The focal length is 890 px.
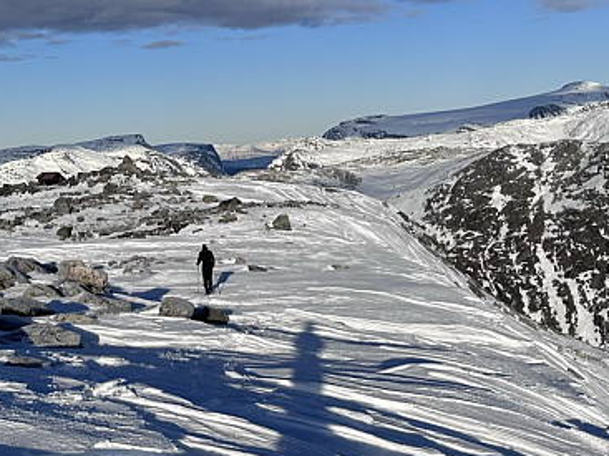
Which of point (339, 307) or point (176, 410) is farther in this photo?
point (339, 307)

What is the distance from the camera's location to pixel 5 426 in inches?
286

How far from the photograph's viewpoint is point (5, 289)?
17687 mm

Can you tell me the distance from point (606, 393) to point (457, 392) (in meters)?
3.07

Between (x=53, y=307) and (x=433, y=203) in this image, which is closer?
(x=53, y=307)

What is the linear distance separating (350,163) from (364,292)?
61.3m

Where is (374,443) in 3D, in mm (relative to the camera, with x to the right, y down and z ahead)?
(680, 2156, 8886)

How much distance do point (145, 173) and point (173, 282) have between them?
23.0 metres

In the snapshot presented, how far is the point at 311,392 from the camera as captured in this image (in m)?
10.8

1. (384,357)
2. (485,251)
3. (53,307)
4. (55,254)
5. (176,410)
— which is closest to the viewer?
(176,410)

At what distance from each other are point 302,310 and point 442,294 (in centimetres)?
365

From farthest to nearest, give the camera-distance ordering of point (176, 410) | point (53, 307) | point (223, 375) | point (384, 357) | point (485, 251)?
point (485, 251) → point (53, 307) → point (384, 357) → point (223, 375) → point (176, 410)

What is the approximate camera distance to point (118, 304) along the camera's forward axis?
16.9 meters

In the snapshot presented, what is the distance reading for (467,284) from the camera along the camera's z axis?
23.8 meters

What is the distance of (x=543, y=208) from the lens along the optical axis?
134 feet

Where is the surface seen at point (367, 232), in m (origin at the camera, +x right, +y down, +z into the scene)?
(1.93, 0.19, 28.71)

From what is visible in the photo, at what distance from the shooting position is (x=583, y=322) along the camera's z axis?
33688 millimetres

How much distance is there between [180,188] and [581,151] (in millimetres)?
20290

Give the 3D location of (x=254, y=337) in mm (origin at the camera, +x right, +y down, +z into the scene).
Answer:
(-823, 1772, 14293)

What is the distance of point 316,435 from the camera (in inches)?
347

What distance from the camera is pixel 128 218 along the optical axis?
104 feet

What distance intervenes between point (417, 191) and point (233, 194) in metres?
15.8

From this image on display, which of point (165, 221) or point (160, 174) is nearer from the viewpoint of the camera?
point (165, 221)
